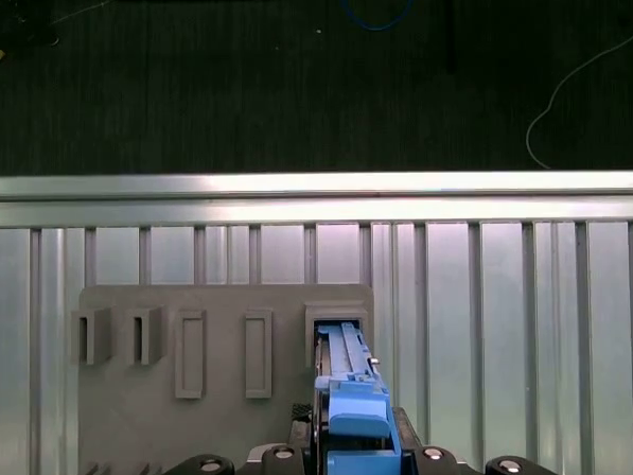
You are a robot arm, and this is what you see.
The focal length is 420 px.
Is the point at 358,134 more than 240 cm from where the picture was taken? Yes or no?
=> No.
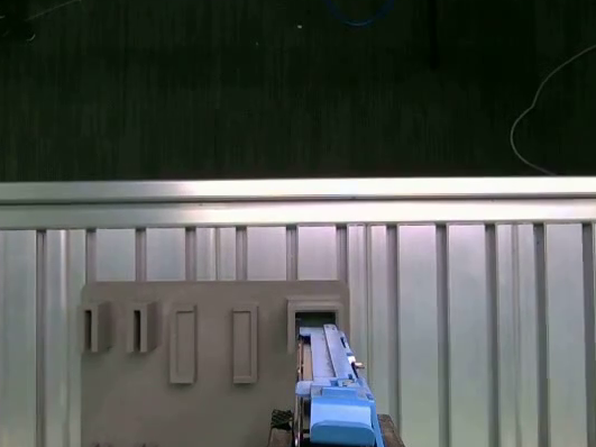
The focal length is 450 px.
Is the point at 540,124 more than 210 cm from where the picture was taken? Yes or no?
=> No.
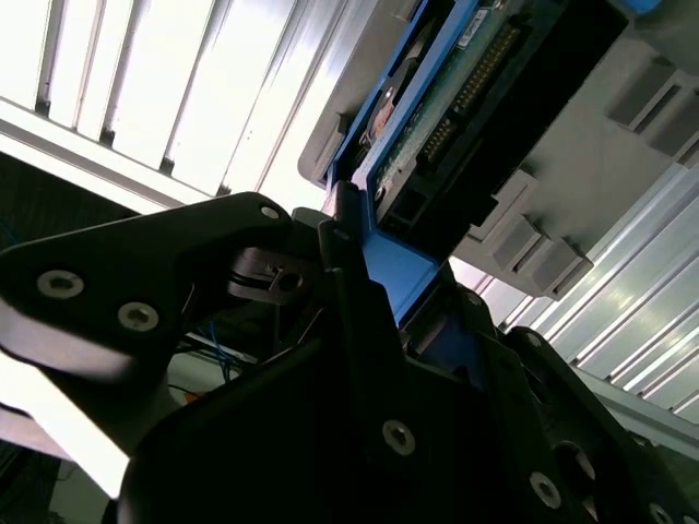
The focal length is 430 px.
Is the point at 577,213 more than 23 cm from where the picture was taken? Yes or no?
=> Yes.
